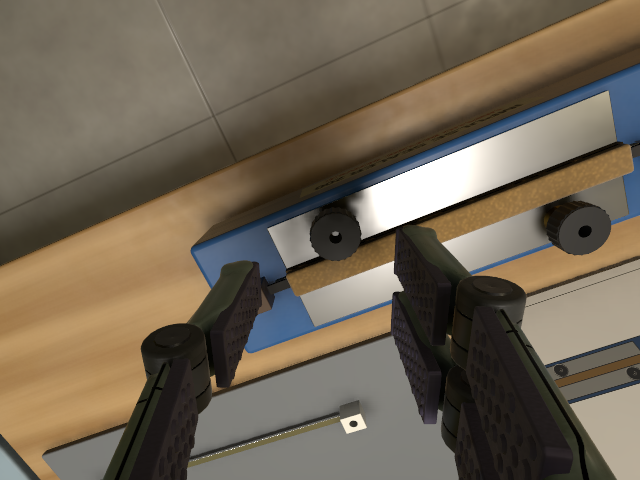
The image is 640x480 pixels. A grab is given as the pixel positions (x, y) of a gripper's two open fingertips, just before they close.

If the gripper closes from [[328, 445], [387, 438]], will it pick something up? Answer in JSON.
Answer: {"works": false, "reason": "misses"}

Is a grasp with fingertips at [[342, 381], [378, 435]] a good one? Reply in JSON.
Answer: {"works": true}

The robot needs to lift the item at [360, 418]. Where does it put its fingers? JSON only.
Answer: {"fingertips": [[330, 419], [375, 405]]}

